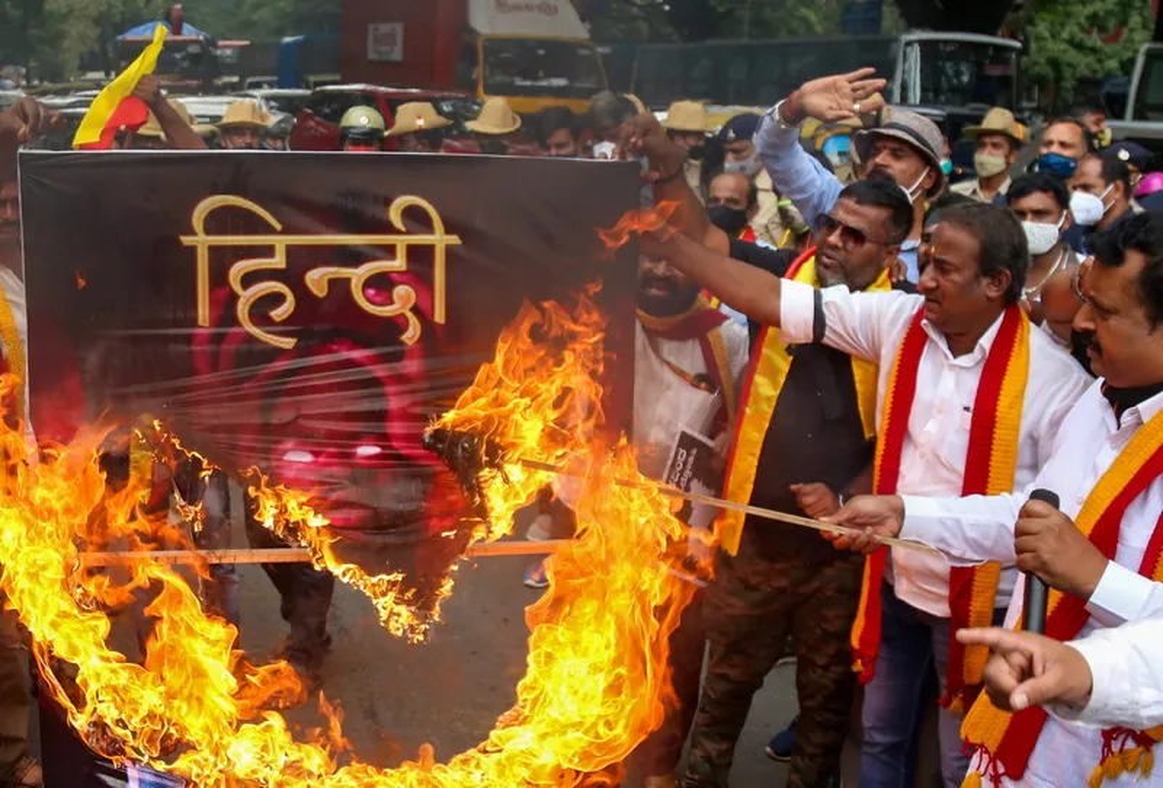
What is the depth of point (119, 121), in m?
4.918
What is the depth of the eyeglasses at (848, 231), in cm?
414.5
